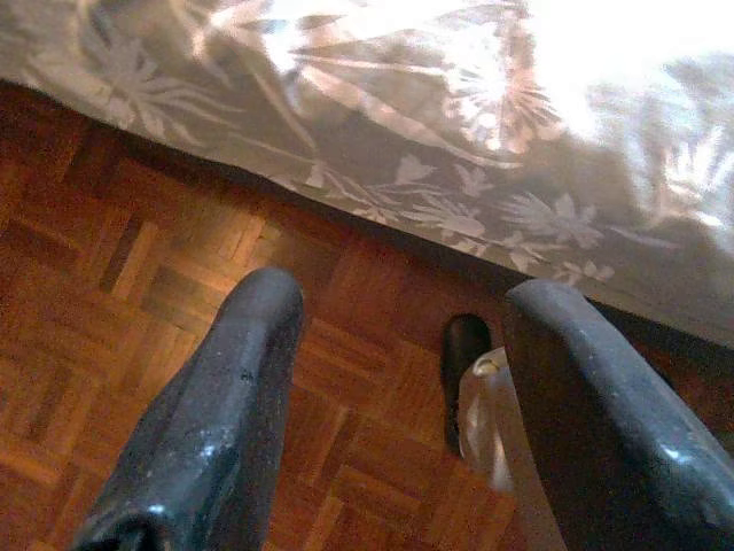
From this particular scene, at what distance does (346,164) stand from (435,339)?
0.41 metres

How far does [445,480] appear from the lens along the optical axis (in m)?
0.69

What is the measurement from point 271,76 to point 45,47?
18.9 cm

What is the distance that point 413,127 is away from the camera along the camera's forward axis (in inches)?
11.63

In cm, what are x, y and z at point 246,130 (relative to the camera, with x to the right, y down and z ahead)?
(-9.0, -10.9, 34.2)

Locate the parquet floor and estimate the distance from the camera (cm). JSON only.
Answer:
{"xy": [126, 299], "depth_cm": 71.8}

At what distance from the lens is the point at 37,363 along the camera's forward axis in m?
0.72

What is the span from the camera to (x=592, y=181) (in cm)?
28.2

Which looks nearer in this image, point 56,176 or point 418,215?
point 418,215

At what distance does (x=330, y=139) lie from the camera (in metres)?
0.32

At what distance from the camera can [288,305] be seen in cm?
9.0

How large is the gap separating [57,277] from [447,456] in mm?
670

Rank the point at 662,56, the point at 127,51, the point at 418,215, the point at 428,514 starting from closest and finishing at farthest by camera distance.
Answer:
the point at 662,56, the point at 127,51, the point at 418,215, the point at 428,514

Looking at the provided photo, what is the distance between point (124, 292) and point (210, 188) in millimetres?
210

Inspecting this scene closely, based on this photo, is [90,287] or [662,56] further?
[90,287]

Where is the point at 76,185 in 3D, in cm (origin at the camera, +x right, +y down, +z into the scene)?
(-46.7, -14.8, 73.6)

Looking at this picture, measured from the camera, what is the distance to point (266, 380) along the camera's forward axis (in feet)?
0.23

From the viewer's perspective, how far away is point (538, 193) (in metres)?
0.30
